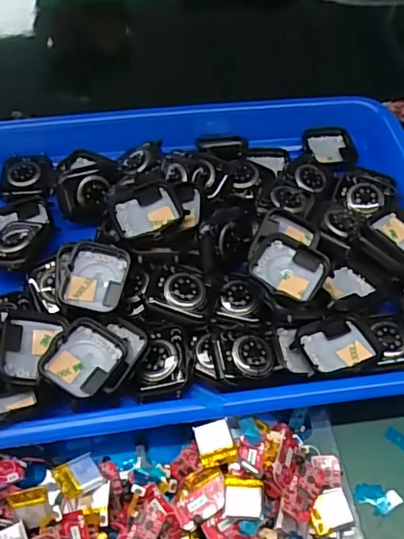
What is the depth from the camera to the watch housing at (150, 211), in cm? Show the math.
Edges: (112, 222), (177, 198)
Actual size across the line of sight ≈ 4.3 cm
Size in the image = √((177 - 112)² + (222 - 198)²) = 69 px
Focal length ≈ 530 px
Depth = focal length · actual size / size in the image = 530 · 4.3 / 69 = 33.0 cm
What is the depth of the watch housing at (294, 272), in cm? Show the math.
Edges: (251, 251), (322, 285)
Actual size across the line of sight ≈ 4.6 cm
Size in the image = √((322 - 251)² + (285 - 251)²) = 79 px
Depth = focal length · actual size / size in the image = 530 · 4.6 / 79 = 30.9 cm
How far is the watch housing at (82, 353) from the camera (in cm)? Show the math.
Edges: (104, 326), (62, 390)
Actual size across the line of sight ≈ 4.1 cm
Size in the image = √((104 - 62)² + (390 - 326)²) = 77 px
Depth = focal length · actual size / size in the image = 530 · 4.1 / 77 = 28.2 cm
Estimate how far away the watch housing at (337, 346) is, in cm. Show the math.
Edges: (294, 344), (375, 344)
Actual size across the line of sight ≈ 4.6 cm
Size in the image = 375 - 294 = 81 px
Depth = focal length · actual size / size in the image = 530 · 4.6 / 81 = 30.1 cm
